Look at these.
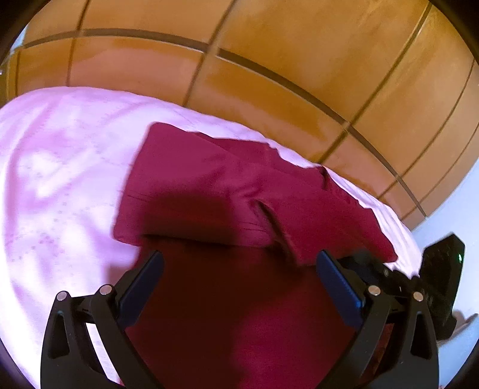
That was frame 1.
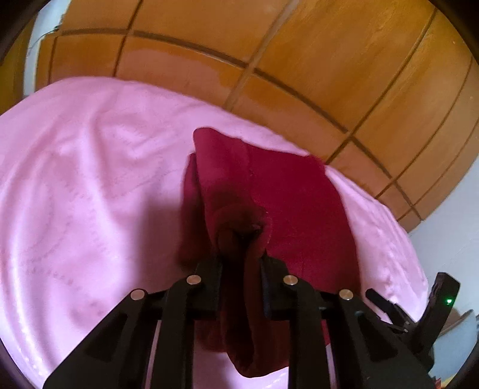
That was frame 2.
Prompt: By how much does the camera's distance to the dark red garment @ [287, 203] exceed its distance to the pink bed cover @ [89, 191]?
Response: approx. 9.6 centimeters

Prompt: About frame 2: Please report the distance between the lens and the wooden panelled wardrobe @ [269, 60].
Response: approx. 35.3 centimeters

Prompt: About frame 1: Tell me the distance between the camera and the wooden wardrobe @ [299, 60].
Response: approx. 30.8 centimeters

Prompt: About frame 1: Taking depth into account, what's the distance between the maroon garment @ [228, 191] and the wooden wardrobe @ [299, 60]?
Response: approx. 35.1 centimeters

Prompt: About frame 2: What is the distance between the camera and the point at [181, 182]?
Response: approx. 21.4 centimeters

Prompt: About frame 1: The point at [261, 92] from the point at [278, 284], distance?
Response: approx. 39.3 centimeters

